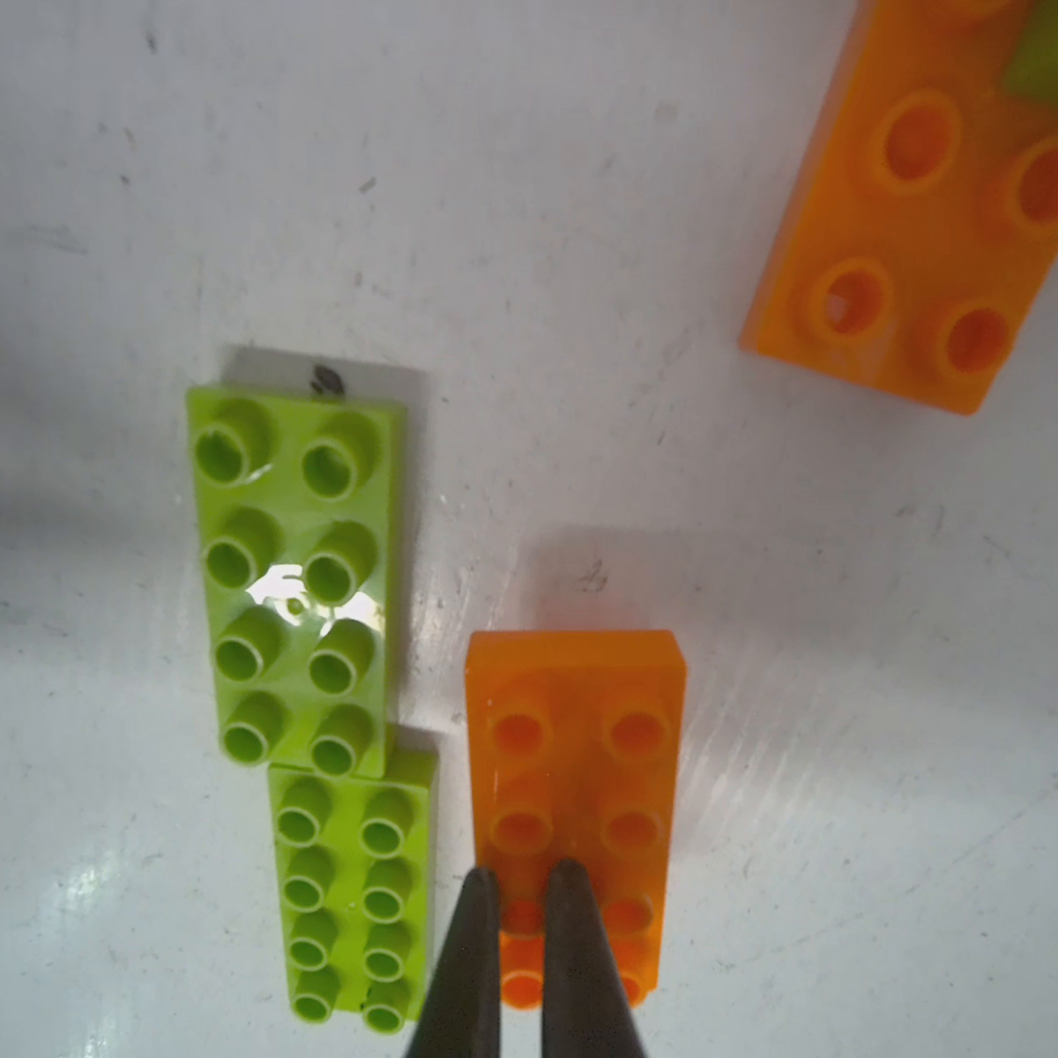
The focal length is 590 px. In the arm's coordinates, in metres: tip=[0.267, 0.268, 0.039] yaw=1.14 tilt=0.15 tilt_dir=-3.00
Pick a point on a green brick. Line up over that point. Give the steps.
Green brick: at (354, 880)
Where the gripper would land: (495, 883)
Offset right in the image ≈ -0.027 m
Offset up in the image ≈ -0.018 m
Image right, in the arm's axes = (cos(yaw), sin(yaw)) = (cos(1.14), sin(1.14)) = (0.418, 0.909)
Image up, in the arm's axes = (-sin(yaw), cos(yaw)) = (-0.909, 0.418)
Move = offset right * image right + offset up * image up = -0.027 * (0.418, 0.909) + (-0.018) * (-0.909, 0.418) = (0.005, -0.032) m
New position = tip + move = (0.267, 0.268) + (0.005, -0.032) = (0.272, 0.236) m
Length of the move = sqrt(0.005^2 + (-0.032)^2) = 0.032 m
Lined up before the move (within 0.02 m)? 0.032 >= 0.02, so no
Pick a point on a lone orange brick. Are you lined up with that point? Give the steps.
Lone orange brick: at (578, 759)
Where the gripper would land: (495, 883)
Offset right in the image ≈ 0.012 m
Offset up in the image ≈ 0.023 m
Image right, in the arm's axes = (cos(yaw), sin(yaw)) = (cos(1.14), sin(1.14)) = (0.418, 0.909)
Image up, in the arm's axes = (-sin(yaw), cos(yaw)) = (-0.909, 0.418)
Move = offset right * image right + offset up * image up = 0.012 * (0.418, 0.909) + 0.023 * (-0.909, 0.418) = (-0.016, 0.021) m
New position = tip + move = (0.267, 0.268) + (-0.016, 0.021) = (0.251, 0.289) m
Length of the move = sqrt((-0.016)^2 + 0.021^2) = 0.026 m
Lined up (within 0.02 m)? 0.026 >= 0.02, so no
